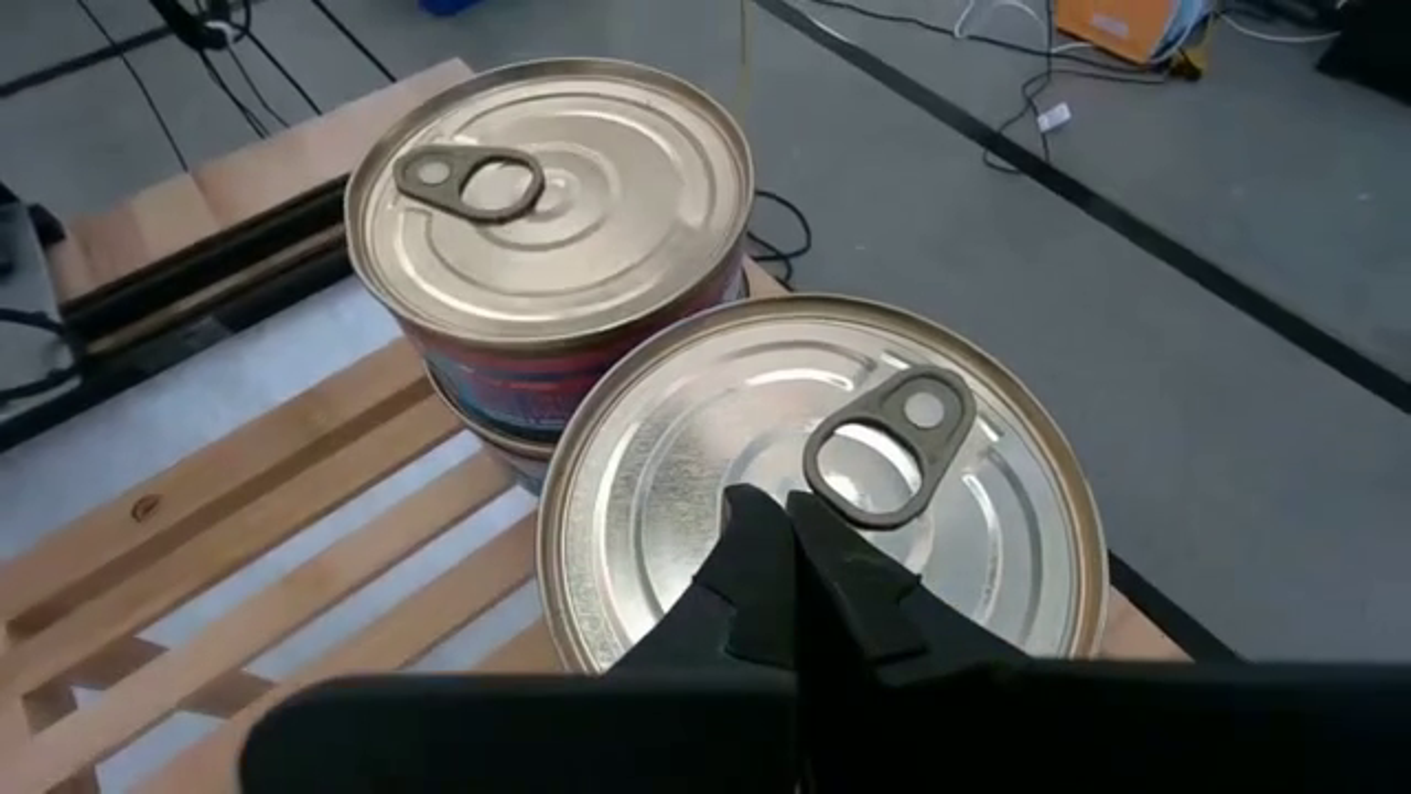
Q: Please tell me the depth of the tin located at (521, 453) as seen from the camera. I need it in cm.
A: 17.1 cm
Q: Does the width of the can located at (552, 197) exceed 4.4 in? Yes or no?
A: no
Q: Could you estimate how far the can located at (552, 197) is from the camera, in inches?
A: 6.0 in
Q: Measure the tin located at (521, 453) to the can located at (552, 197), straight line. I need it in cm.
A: 6.1 cm
